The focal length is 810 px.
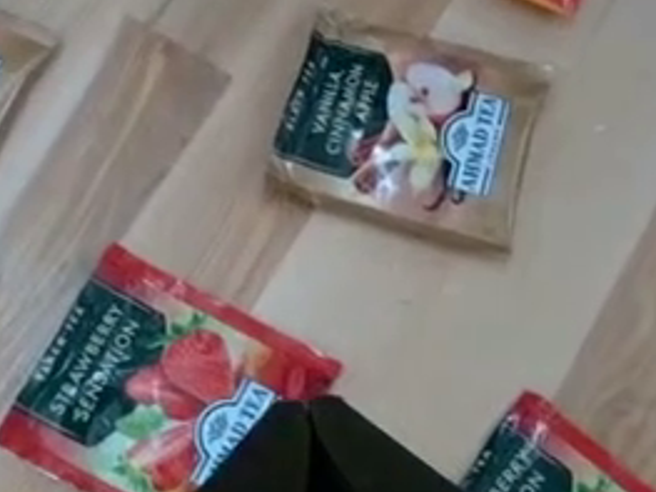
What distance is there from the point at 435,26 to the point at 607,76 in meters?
0.057

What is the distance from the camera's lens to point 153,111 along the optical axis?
0.817 ft

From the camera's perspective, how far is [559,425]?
236 mm

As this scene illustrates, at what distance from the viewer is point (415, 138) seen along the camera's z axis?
0.252 m

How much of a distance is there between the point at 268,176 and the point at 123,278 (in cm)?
5.4

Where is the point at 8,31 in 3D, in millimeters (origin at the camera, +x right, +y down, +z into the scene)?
(-100, -67, 247)

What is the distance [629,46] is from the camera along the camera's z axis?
0.275 metres

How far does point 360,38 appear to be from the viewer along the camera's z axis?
0.262 metres

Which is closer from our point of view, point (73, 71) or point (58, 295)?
point (58, 295)

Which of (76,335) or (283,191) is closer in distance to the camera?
(76,335)

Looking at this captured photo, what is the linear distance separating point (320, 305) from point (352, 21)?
9.3 cm

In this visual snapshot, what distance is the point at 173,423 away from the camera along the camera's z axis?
220 mm

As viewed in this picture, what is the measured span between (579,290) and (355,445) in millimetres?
176

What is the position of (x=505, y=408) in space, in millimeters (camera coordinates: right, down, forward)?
(50, 47, 237)

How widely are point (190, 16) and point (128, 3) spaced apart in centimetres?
2.0

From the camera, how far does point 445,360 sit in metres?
0.238

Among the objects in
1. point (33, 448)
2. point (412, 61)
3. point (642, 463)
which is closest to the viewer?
point (33, 448)

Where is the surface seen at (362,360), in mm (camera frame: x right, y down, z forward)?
(9, 33, 235)

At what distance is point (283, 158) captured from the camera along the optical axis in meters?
0.246

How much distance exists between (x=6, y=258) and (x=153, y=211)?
0.150ft

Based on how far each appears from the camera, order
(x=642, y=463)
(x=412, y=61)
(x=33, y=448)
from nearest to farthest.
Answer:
(x=33, y=448) → (x=642, y=463) → (x=412, y=61)

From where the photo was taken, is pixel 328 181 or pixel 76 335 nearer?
pixel 76 335

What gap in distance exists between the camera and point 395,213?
0.246 m
